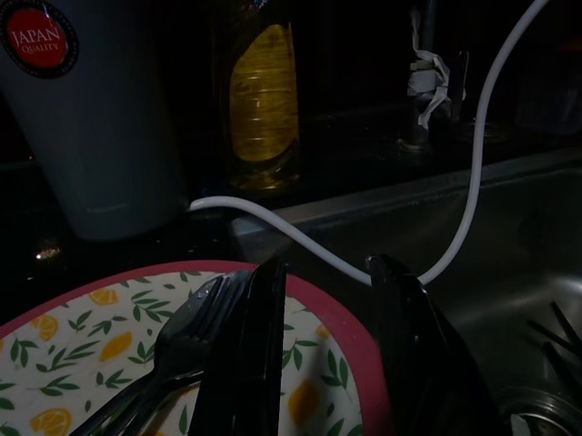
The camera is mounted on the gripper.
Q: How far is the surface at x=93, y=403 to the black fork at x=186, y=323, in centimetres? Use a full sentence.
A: The vector from the surface at x=93, y=403 to the black fork at x=186, y=323 has a length of 5.3 centimetres.
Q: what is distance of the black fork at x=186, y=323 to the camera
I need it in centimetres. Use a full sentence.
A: The camera is separated from the black fork at x=186, y=323 by 19.8 centimetres.
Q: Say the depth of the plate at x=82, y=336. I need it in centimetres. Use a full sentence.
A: The estimated depth of the plate at x=82, y=336 from the camera is 20.5 centimetres.
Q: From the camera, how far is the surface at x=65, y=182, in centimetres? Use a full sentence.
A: The camera sees the surface at x=65, y=182 at a depth of 29.0 centimetres.
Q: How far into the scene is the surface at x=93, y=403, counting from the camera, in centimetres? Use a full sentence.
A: Along the camera's viewing axis, the surface at x=93, y=403 is 16.9 centimetres out.
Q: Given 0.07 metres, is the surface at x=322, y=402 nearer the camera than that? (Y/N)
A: N
